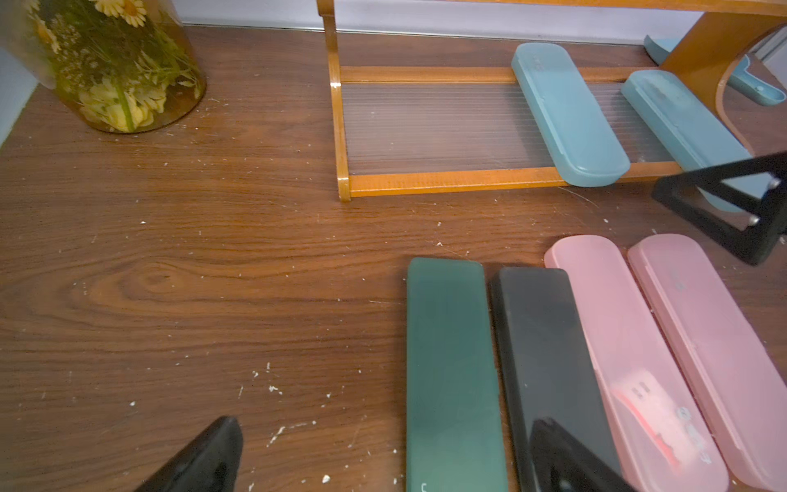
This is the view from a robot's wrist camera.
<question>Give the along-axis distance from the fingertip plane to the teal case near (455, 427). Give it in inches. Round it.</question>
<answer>3 inches forward.</answer>
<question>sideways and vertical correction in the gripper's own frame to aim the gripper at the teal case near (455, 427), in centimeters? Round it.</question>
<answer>It's 4 centimeters right and 10 centimeters down.</answer>
